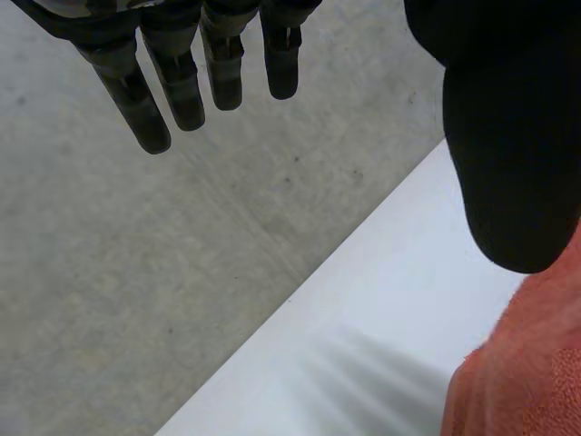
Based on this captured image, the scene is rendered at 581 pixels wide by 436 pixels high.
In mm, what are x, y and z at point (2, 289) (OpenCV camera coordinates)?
(-395, 93, 483)

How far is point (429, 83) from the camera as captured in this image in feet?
2.424

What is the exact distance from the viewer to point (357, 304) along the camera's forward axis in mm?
425

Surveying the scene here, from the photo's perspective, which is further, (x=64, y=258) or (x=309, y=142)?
(x=309, y=142)

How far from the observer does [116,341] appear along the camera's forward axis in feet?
1.726

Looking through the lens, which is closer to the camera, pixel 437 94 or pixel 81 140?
pixel 81 140

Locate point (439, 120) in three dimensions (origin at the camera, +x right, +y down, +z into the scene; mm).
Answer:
(312, -212, 746)

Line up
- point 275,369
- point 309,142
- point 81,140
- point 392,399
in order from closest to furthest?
point 392,399 → point 275,369 → point 81,140 → point 309,142

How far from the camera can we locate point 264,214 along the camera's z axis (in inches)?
24.01

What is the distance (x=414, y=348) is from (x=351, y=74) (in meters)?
0.542

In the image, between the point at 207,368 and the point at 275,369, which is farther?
the point at 207,368

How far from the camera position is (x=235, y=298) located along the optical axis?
587 mm

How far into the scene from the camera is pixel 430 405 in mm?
242

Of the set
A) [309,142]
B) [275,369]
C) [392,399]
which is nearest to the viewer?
[392,399]

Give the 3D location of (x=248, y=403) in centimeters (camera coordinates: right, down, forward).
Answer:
(-5.0, 21.3, 41.4)

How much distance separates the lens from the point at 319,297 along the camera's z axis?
52.2cm

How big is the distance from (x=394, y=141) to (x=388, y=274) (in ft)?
1.196

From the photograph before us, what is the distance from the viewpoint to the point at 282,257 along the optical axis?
61.7cm

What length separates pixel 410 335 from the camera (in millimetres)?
313

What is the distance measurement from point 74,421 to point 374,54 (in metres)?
0.798

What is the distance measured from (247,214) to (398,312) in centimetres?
32.0

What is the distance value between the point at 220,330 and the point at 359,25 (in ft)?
2.035

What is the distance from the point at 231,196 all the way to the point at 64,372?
0.351 m
